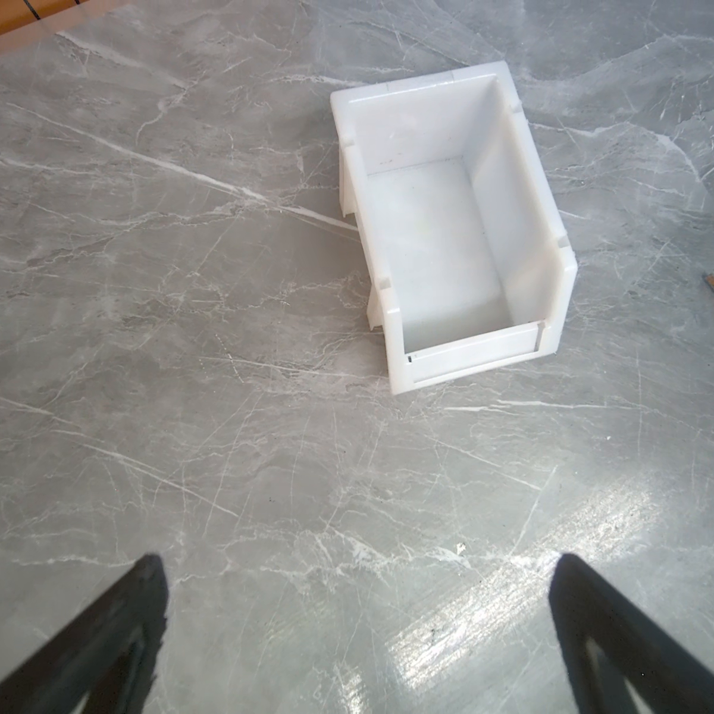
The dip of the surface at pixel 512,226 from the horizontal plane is 89°.
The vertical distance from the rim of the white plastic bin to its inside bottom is 7.7 cm.
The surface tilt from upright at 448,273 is 90°.
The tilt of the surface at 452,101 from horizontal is 90°.
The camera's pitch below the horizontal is 79°.
